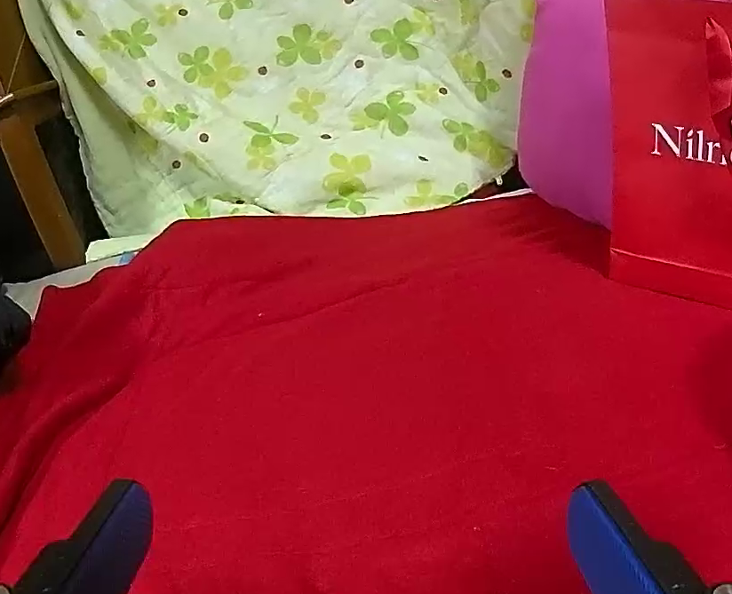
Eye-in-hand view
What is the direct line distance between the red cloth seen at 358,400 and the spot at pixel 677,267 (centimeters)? 37.5cm
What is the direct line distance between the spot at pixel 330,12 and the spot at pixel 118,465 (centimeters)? 92.5cm
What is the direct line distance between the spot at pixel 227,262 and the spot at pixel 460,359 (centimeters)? 40.9cm
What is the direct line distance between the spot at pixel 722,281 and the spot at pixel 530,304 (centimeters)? 22.3cm
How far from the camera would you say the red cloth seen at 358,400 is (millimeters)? 536mm
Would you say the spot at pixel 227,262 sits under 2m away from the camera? yes
